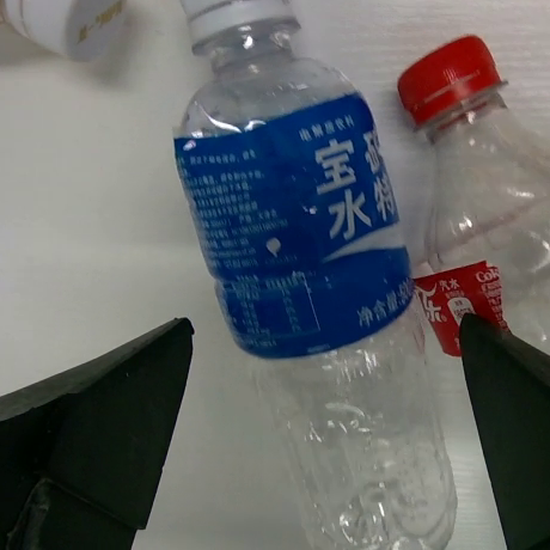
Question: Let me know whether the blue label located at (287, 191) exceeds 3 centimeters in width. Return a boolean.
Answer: True

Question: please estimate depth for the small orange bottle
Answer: Approximately 12.9 centimeters.

